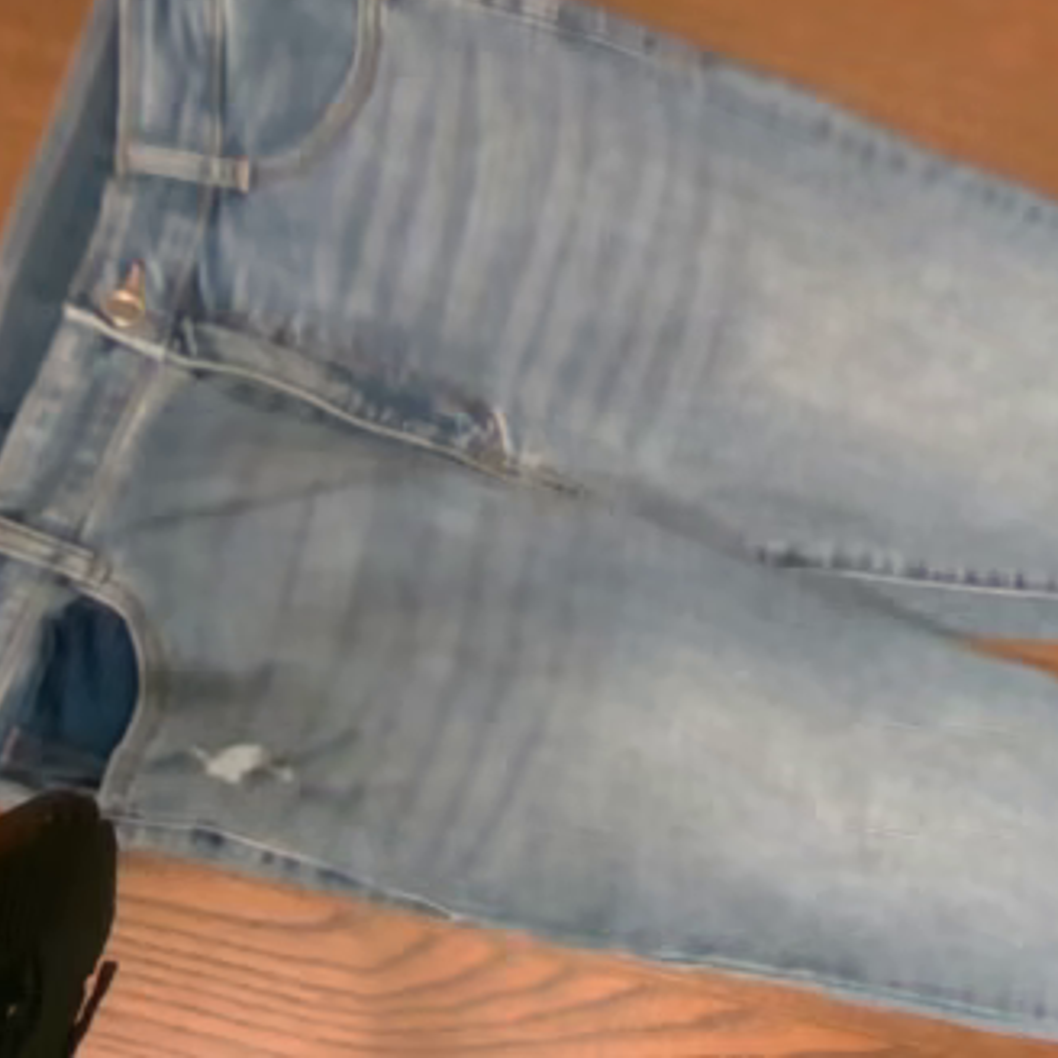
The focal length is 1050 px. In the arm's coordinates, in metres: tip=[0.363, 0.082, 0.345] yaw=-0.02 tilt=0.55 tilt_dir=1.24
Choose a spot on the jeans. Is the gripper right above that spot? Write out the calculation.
Jeans: at (549, 401)
Going straight down, the gripper lands at: (456, 616)
Offset right in the picture ≈ 0.038 m
Offset up in the picture ≈ 0.093 m
Picture right, in the arm's axes = (cos(yaw), sin(yaw)) = (cos(-0.02), sin(-0.02)) = (1.000, -0.020)
Picture up, in the arm's axes = (-sin(yaw), cos(yaw)) = (0.020, 1.000)
Move = offset right * picture right + offset up * picture up = 0.038 * (1.000, -0.020) + 0.093 * (0.020, 1.000) = (0.040, 0.092) m
Target = tip + move = (0.363, 0.082) + (0.040, 0.092) = (0.403, 0.174) m
Distance to move = sqrt(0.040^2 + 0.092^2) = 0.100 m
Lined up (within 0.02 m)? 0.100 >= 0.02, so no
